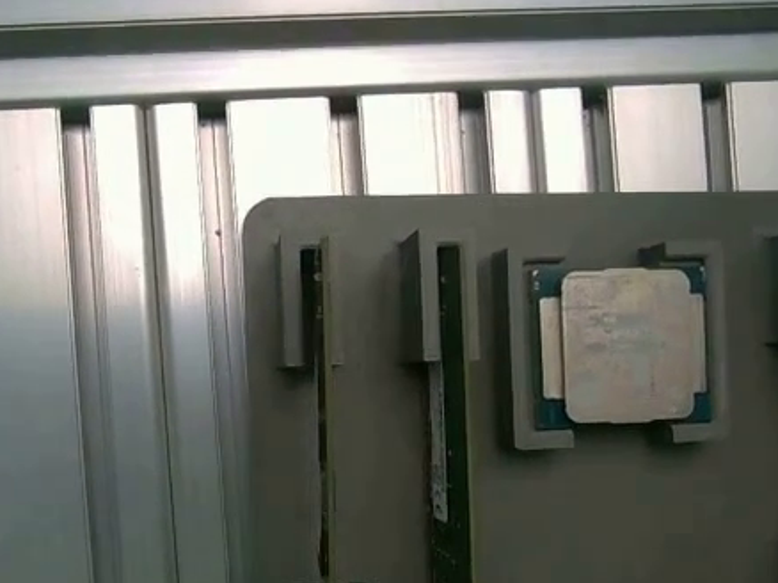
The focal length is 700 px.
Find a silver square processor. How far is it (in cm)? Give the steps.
Location: (633, 343)
Edges: (632, 269), (632, 422)
Span in the image = 422 - 269 = 153 px
True span ≈ 4.3 cm
Depth = focal length * true span / span in the image = 700 * 4.3 / 153 = 19.7 cm
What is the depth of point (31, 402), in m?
0.203
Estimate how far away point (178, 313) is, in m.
0.208
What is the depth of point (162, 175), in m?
0.208
